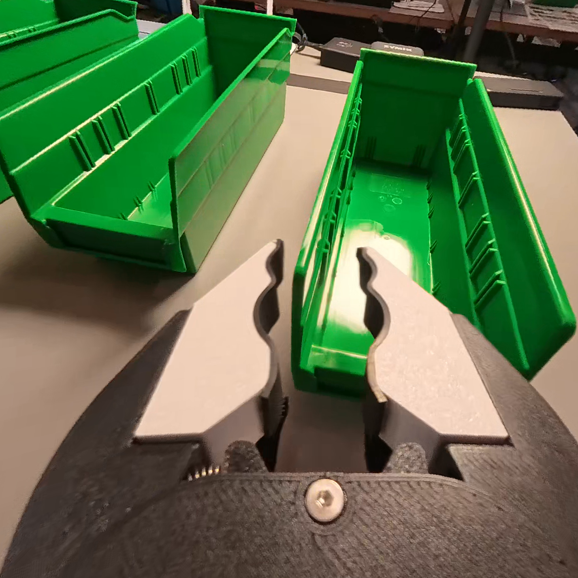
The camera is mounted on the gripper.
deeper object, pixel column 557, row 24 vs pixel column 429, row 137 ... pixel column 557, row 24
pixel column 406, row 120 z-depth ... 31.0 cm
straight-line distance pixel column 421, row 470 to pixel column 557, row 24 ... 198.1 cm
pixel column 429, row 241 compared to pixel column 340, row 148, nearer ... pixel column 340, row 148
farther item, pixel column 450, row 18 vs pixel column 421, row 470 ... pixel column 450, row 18
